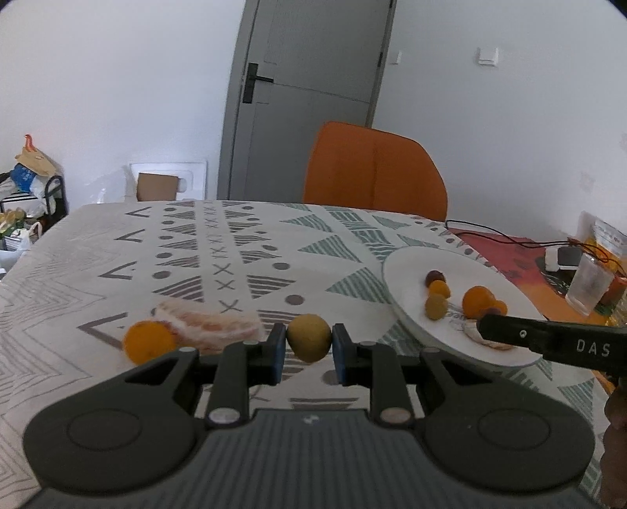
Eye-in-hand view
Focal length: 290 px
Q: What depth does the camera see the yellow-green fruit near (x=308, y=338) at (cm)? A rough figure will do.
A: 13 cm
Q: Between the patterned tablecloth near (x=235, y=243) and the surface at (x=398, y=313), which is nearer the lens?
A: the surface at (x=398, y=313)
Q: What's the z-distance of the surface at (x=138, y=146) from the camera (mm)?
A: 1299 mm
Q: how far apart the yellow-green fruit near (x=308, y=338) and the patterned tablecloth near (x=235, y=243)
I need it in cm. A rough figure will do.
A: 24 cm
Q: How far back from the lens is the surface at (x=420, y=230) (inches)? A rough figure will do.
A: 20 in
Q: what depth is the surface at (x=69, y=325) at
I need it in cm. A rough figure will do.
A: 17 cm
